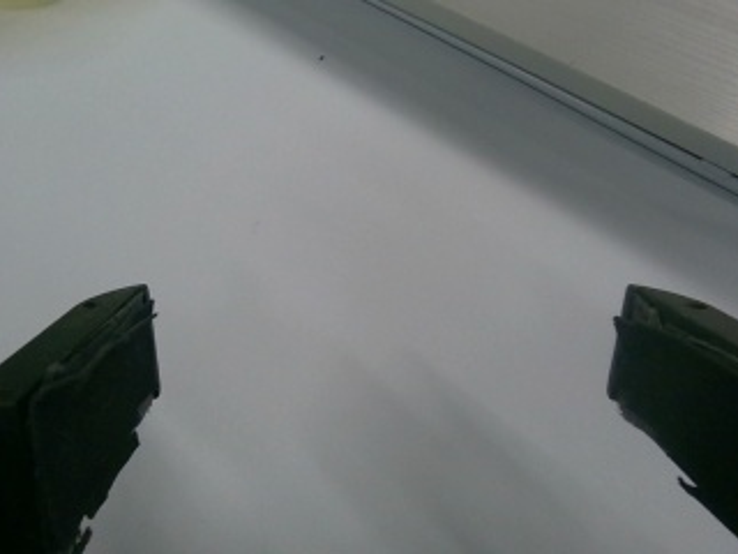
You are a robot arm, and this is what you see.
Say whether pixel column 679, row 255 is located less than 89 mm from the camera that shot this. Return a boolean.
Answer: False
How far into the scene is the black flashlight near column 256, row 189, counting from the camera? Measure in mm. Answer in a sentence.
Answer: This photo doesn't show any black flashlight.
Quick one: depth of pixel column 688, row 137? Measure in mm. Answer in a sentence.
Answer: Seen from the camera, pixel column 688, row 137 lies at a depth of 177 mm.
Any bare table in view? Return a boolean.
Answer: True
